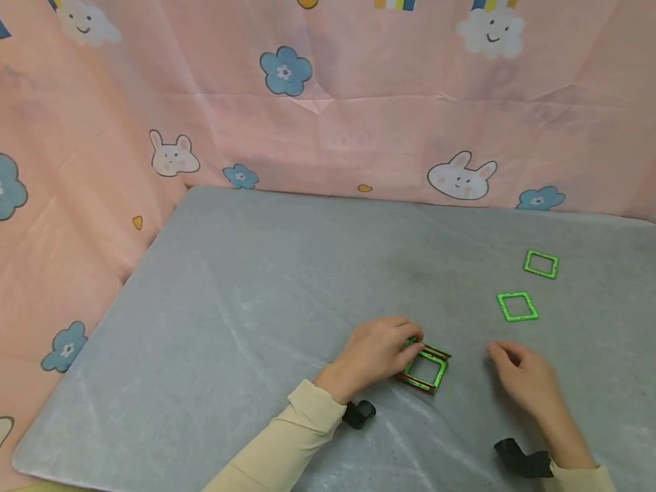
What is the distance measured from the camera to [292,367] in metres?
0.52

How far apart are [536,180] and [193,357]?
70.3cm

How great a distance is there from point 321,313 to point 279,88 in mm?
431

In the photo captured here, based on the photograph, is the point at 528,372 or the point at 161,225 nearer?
the point at 528,372

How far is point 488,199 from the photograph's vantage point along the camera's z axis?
2.153 ft

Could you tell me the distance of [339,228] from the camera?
0.69 m

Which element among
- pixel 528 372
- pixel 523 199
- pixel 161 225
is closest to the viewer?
pixel 528 372

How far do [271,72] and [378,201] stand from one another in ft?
1.11

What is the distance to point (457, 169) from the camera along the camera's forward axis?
0.61m

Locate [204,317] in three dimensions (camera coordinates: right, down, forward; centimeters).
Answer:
(-21.2, 13.6, 58.9)

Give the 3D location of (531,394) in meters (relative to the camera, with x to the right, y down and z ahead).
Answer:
(0.242, 0.195, 0.373)

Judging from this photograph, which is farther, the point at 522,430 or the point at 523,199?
the point at 523,199

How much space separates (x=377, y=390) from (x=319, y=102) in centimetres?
52.0

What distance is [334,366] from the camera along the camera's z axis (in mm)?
421

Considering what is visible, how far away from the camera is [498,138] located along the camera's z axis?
556 mm

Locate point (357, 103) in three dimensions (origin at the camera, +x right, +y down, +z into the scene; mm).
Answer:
(51, -266, 555)

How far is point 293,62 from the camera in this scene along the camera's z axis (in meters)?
0.53

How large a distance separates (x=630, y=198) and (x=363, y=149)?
0.52 metres

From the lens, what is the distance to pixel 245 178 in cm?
74.8

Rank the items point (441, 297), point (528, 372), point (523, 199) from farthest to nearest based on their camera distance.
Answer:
1. point (523, 199)
2. point (441, 297)
3. point (528, 372)

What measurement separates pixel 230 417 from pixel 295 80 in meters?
0.59

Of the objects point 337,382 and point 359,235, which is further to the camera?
point 359,235

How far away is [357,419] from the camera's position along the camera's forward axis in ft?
1.36
